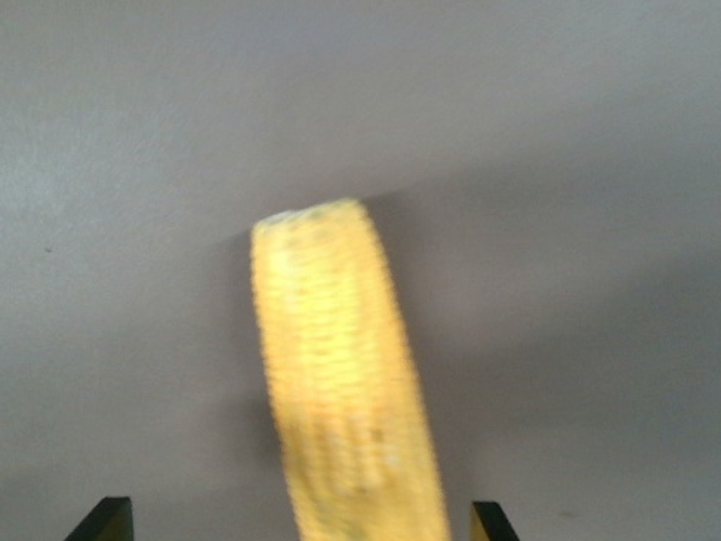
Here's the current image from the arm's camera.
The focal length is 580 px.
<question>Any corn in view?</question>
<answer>yes</answer>
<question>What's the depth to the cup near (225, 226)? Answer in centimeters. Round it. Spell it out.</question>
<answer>no cup in this image</answer>
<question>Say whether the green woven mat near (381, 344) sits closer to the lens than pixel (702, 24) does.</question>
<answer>no green woven mat in this image</answer>
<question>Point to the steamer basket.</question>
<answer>not in view</answer>
